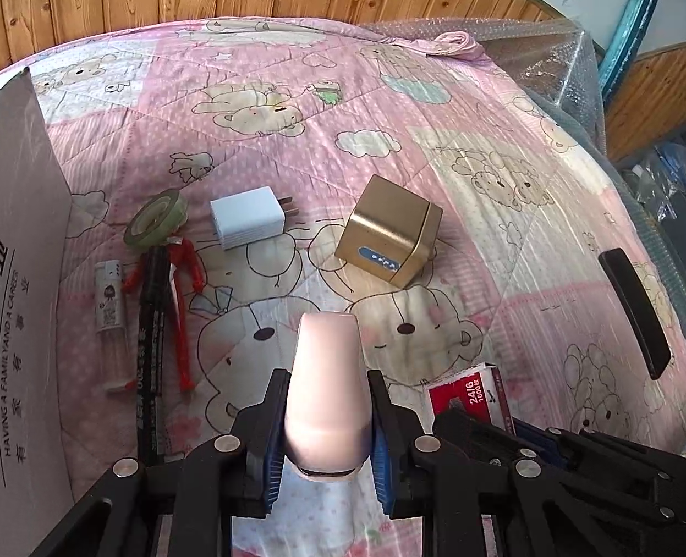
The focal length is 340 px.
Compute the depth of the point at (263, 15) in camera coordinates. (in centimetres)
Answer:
~41.7 cm
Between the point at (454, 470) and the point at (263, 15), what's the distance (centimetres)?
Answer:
~60.9 cm
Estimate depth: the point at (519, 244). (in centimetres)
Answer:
~29.0 cm
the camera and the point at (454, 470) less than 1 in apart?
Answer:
No
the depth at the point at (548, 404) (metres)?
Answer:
~0.208 m
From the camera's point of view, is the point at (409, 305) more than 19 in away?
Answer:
No
